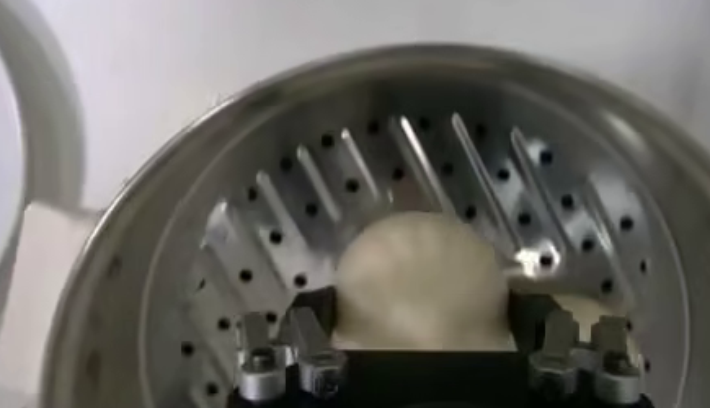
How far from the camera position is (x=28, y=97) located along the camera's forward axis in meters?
0.410

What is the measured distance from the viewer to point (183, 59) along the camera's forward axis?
40.0 cm

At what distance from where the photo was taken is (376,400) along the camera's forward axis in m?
0.148

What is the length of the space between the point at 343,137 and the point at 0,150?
0.283m

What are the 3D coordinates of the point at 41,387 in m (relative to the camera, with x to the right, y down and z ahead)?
(-0.113, 0.066, 0.206)

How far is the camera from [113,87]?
0.406 m

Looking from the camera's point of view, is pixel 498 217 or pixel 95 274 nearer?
pixel 95 274

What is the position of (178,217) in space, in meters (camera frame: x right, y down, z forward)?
(-0.085, 0.006, 0.267)

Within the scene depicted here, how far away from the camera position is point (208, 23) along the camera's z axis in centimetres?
39.4

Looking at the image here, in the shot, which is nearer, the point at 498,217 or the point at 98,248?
the point at 98,248

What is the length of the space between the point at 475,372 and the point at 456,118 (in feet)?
0.453

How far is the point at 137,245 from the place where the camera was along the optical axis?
0.822ft

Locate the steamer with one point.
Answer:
(113, 279)

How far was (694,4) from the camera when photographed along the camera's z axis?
1.246ft

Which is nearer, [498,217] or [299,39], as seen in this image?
[498,217]

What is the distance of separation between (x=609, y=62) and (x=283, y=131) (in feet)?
0.894

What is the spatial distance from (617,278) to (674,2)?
24.6 cm

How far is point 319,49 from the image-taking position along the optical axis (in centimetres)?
39.5
